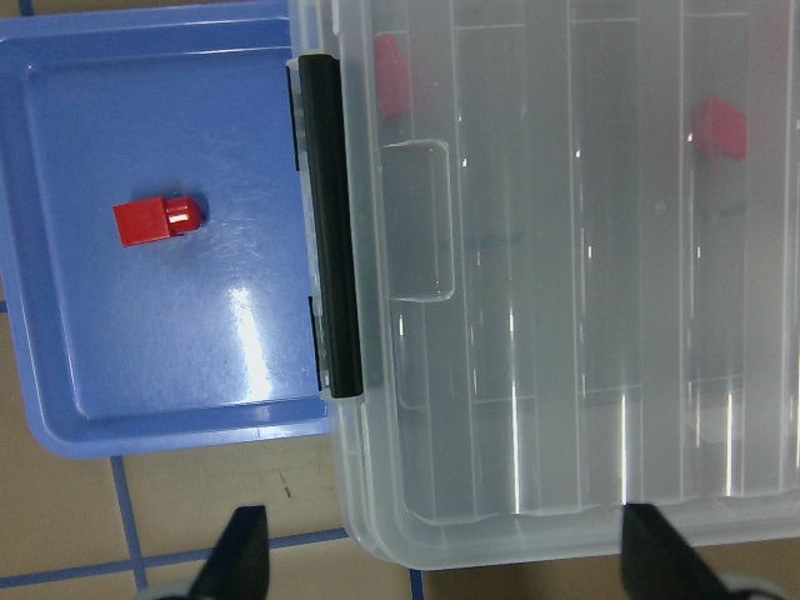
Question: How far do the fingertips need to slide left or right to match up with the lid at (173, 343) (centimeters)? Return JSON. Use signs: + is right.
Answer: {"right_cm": -20.1}

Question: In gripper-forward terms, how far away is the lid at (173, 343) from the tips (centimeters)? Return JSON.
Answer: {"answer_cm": 31.4}

